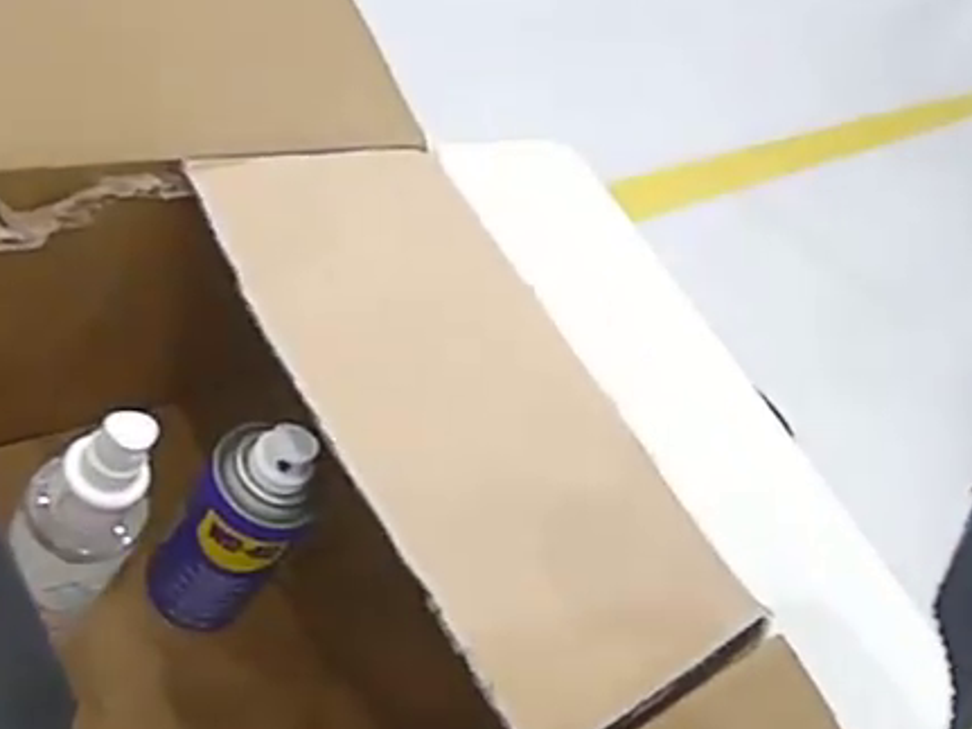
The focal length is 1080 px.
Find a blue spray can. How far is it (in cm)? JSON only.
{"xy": [235, 540], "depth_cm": 38.5}
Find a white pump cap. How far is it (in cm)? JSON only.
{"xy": [125, 438], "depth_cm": 32.2}
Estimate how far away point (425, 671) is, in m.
0.412
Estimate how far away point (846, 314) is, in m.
2.260
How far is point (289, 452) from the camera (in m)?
0.375
